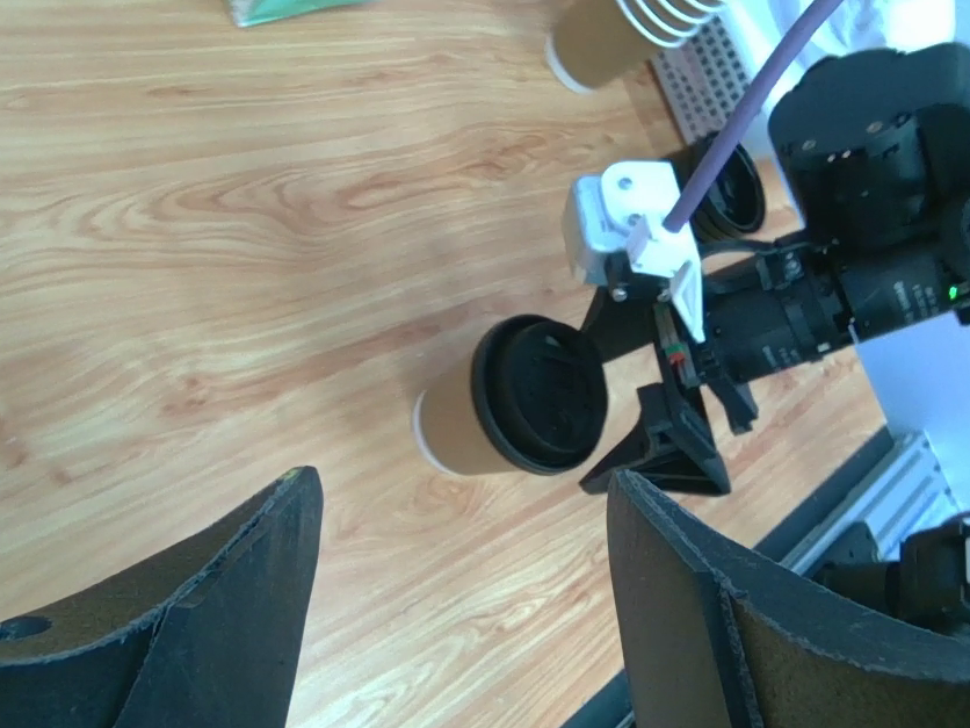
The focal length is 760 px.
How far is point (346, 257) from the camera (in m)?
0.47
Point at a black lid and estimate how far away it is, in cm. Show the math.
Location: (535, 360)
Edge pixels: (540, 316), (540, 474)
Size in the image = 474 - 316 = 158 px
Real size ~ 8.6 cm
Depth = focal length * real size / size in the image = 760 * 8.6 / 158 = 41.4 cm
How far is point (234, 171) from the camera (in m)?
0.44
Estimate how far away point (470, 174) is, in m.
0.55
